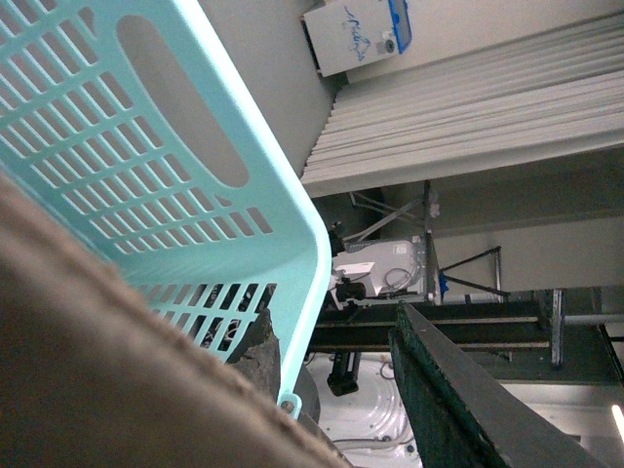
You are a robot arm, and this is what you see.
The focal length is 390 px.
How much more remote from the camera is pixel [182, 187] than pixel [245, 133]? Answer in metres. Reply in plain English.
Close to 0.048 m.
How much more remote from the camera is the basket @ [146, 146] than pixel [215, 45]? Answer in metres. Reply in plain English.
Close to 0.052 m.
How much more remote from the camera is pixel [147, 187] than pixel [31, 83]? Answer in metres. Reply in plain English.
Close to 0.058 m.
Quick one: depth of pixel [206, 176]? Answer in metres. Reply in plain English.
Its depth is about 0.249 m.
What's the depth of pixel [188, 167] in this frame? Answer in metres. Reply in plain English.
0.246 m, roughly.
what's the real distance the basket @ [146, 146] to pixel [206, 176]
Answer in metres. Reply in plain English.
Around 0.041 m, point to point.
